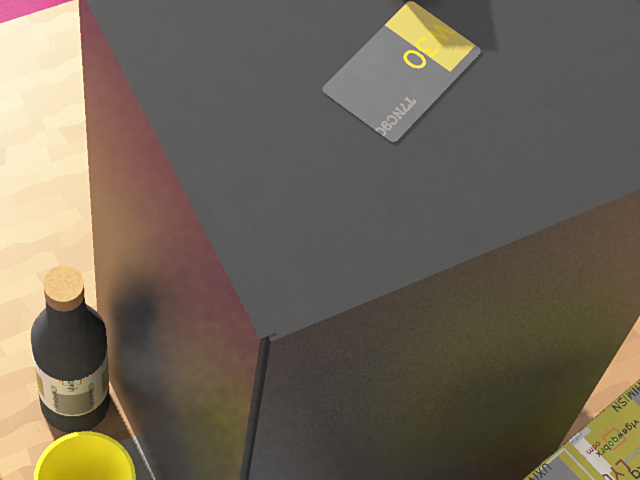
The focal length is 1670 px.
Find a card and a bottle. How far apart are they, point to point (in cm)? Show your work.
Card: at (401, 71), depth ~ 96.7 cm
Bottle: at (70, 355), depth ~ 129.8 cm
Gap in the image plane ~ 30.6 cm
Depth gap = 129.8 - 96.7 = 33.1 cm
Total distance = sqrt(gap in the image plane**2 + depth gap**2) = sqrt(30.6**2 + 33.1**2) = 45.1 cm
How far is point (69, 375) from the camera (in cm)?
131.9
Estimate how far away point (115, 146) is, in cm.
104.8
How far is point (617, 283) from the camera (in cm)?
108.0
